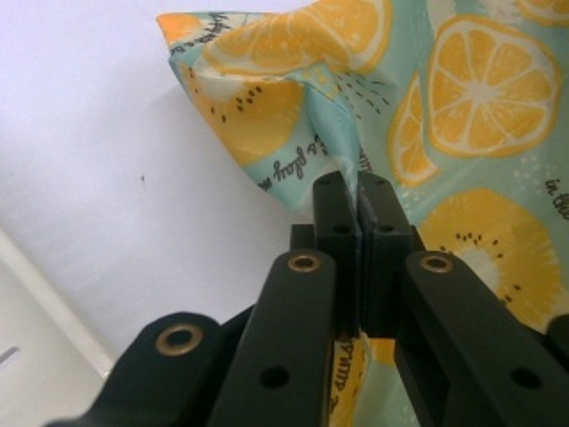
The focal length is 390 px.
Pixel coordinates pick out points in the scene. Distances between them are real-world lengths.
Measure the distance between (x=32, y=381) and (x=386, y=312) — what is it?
123mm

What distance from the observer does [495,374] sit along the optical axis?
0.161 feet

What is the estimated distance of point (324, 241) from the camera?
8.6 centimetres

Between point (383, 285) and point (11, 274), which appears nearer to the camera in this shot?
point (383, 285)

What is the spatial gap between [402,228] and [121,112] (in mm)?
150

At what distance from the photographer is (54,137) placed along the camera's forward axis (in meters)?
0.177

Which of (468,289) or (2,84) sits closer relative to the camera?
(468,289)

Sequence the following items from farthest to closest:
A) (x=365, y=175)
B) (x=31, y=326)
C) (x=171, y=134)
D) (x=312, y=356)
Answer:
(x=171, y=134) > (x=31, y=326) > (x=365, y=175) > (x=312, y=356)

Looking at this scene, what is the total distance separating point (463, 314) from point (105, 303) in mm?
132

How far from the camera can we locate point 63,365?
13.9 cm

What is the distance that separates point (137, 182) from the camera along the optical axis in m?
0.171

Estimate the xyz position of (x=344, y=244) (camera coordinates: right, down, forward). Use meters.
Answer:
(0.014, 0.007, 0.086)

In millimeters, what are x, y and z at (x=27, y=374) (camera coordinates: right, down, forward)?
(-86, 54, 137)

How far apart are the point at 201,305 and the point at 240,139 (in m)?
0.066

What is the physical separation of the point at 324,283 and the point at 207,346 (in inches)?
0.92

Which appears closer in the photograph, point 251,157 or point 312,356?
point 312,356

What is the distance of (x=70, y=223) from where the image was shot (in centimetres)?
16.2

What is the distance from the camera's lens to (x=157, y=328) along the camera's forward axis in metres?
0.066

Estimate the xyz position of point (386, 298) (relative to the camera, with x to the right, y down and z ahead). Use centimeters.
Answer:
(2.3, 1.9, 8.5)

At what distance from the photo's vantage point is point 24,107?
182 mm

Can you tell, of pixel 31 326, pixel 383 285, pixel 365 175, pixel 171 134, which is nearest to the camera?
pixel 383 285

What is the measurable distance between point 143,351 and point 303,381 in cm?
2.6

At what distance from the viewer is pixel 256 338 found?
0.195 feet
